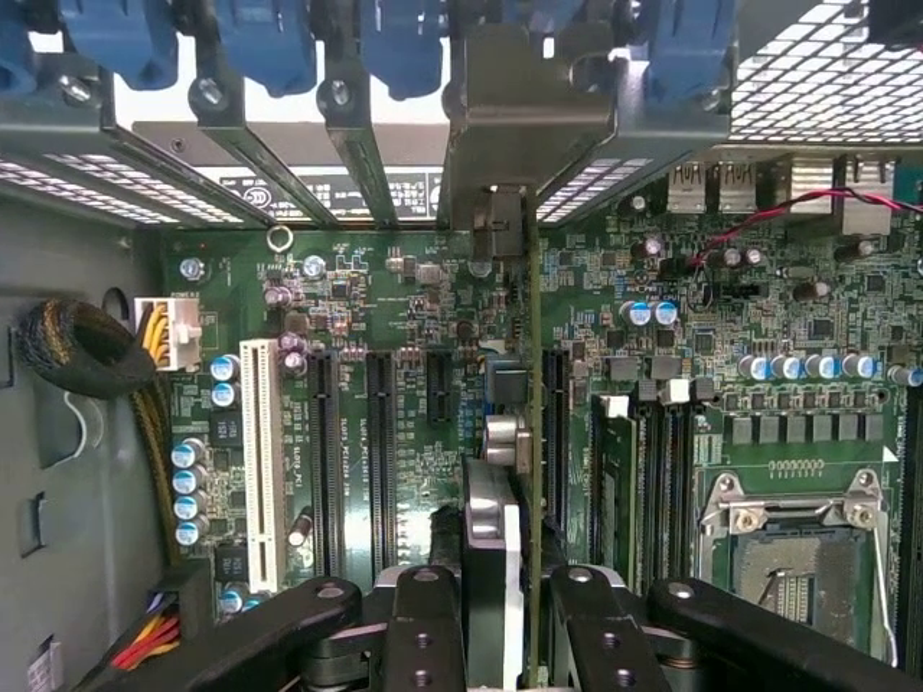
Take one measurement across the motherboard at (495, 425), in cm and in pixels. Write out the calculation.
Real span ~ 27.3 cm
Opposite edges: (173, 416), (905, 437)
Apparent span = sqrt((905 - 173)**2 + (437 - 416)**2) = 732 px
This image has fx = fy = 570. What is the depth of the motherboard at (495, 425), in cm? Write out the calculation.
Distance = focal length * real span / apparent span = 570 * 27.3 / 732 = 21.3 cm
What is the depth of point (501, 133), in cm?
9.9
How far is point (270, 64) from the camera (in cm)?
8.0
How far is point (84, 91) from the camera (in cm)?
8.7
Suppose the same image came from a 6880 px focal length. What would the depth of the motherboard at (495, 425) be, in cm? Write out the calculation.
Distance = focal length * real span / apparent span = 6880 * 27.3 / 732 = 256.6 cm
